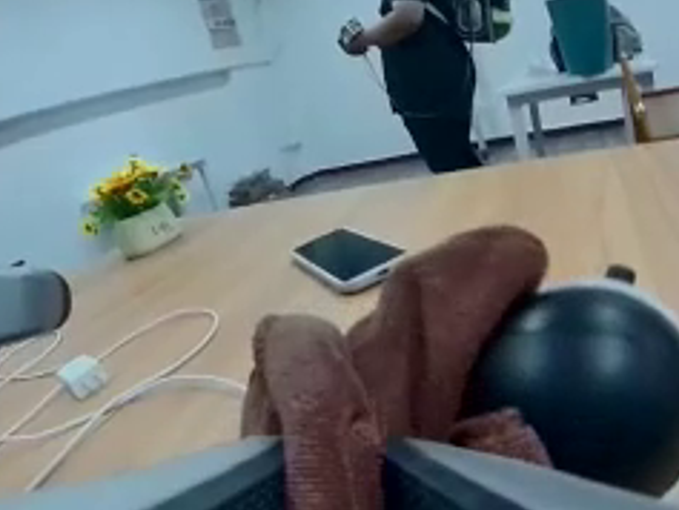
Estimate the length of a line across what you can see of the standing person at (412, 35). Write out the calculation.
Actual size ~ 52.4 cm
Edge pixels: (339, 39), (465, 33)
Size in the image = sqrt((465 - 339)**2 + (39 - 33)**2) = 126 px
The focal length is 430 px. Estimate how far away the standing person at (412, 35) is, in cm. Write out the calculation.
Distance = focal length * actual size / size in the image = 430 * 52.4 / 126 = 178.8 cm
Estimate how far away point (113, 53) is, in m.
2.91
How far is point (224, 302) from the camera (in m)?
0.46
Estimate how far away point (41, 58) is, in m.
2.45
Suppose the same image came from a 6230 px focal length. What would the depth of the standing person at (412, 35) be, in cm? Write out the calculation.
Distance = focal length * actual size / size in the image = 6230 * 52.4 / 126 = 2590.9 cm
